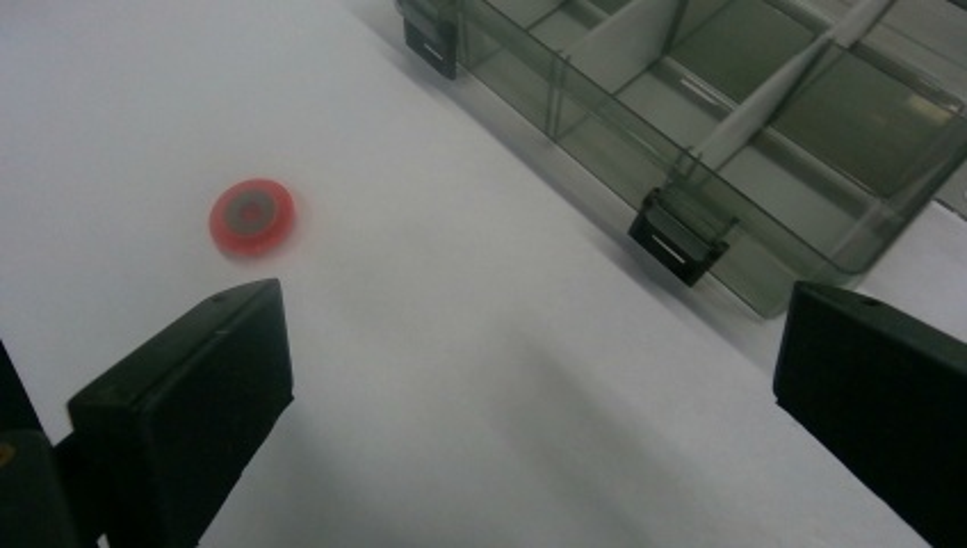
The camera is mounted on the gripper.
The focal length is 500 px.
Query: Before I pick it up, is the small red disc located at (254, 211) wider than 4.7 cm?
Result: Nope
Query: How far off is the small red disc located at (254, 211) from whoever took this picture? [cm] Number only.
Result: 17.0
